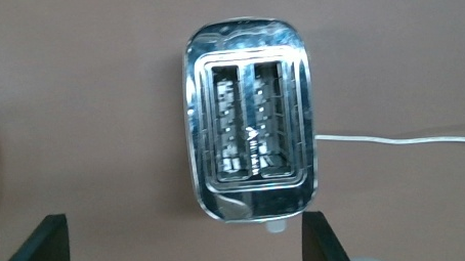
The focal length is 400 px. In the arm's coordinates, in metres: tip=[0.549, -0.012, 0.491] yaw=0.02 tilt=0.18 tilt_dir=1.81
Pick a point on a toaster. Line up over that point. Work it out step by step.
Toaster: at (250, 121)
Going straight down, the gripper lands at: (210, 139)
Offset right in the picture ~ 0.049 m
Offset up in the picture ~ 0.022 m
Picture right, in the arm's axes = (cos(yaw), sin(yaw)) = (cos(0.02), sin(0.02)) = (1.000, 0.020)
Picture up, in the arm's axes = (-sin(yaw), cos(yaw)) = (-0.020, 1.000)
Move = offset right * picture right + offset up * picture up = 0.049 * (1.000, 0.020) + 0.022 * (-0.020, 1.000) = (0.049, 0.023) m
New position = tip + move = (0.549, -0.012) + (0.049, 0.023) = (0.598, 0.011) m
Length of the move = sqrt(0.049**2 + 0.023**2) = 0.054 m
Lined up to begin with (within 0.02 m)? 0.054 >= 0.02, so no
